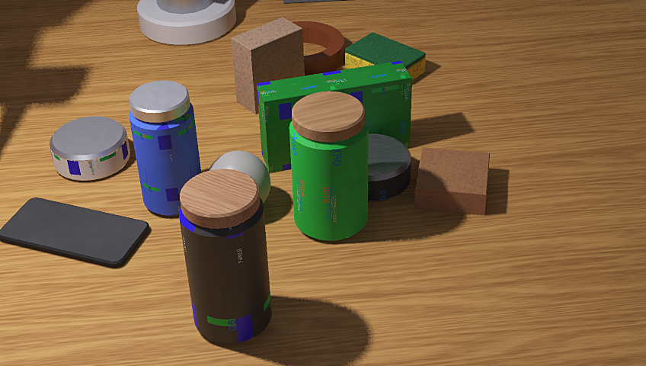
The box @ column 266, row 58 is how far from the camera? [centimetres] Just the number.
115.3
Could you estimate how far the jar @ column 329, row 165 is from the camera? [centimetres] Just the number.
93.2
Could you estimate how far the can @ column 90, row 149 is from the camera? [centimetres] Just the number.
107.4
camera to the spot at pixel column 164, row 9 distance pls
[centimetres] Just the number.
133.0
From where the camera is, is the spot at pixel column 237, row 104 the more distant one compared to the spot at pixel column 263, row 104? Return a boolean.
True
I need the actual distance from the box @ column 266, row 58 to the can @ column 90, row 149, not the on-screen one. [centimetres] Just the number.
23.0
